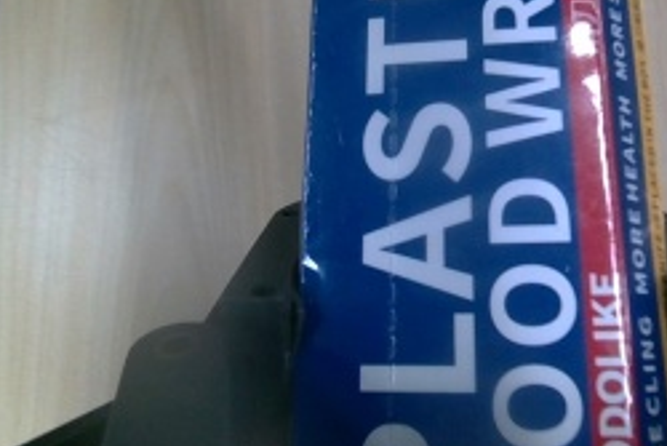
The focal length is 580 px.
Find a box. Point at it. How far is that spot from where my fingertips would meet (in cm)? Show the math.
Where the fingertips would meet: pixel (460, 250), depth ≈ 11.2 cm
Box: pixel (489, 412), depth ≈ 7.4 cm
Ahead = object depth - fingertip depth = 7.4 - 11.2 = -3.8 cm
Right of the fingertips ≈ 0.1 cm
Down from the fingertips ≈ 1.8 cm
Total distance = sqrt(ahead^2 + right^2 + down^2) = sqrt((-3.8)^2 + 0.1^2 + 1.8^2) = 4.2 cm
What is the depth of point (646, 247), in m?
0.077
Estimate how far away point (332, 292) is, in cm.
8.1
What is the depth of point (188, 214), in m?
0.206
